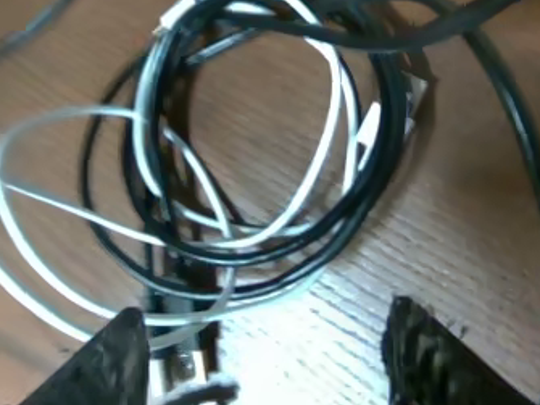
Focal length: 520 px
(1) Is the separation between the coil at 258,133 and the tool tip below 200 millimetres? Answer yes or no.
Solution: yes
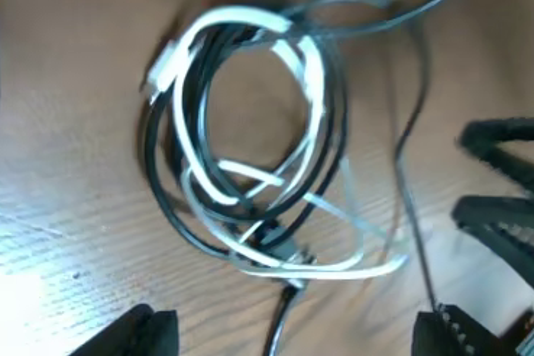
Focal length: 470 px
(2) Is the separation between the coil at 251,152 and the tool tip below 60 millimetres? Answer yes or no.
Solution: no
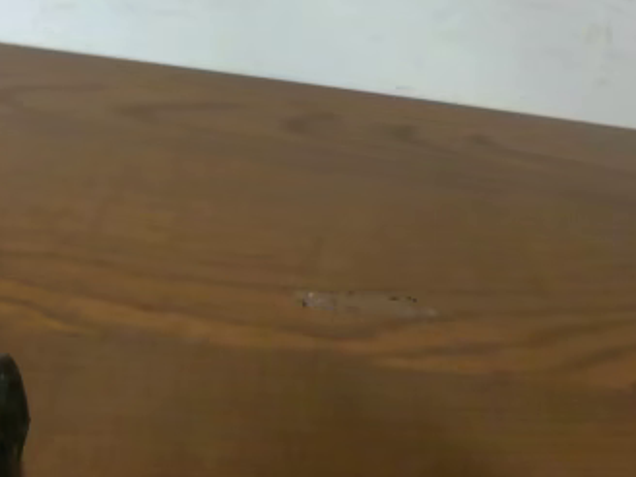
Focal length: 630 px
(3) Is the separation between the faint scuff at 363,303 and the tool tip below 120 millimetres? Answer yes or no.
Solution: no
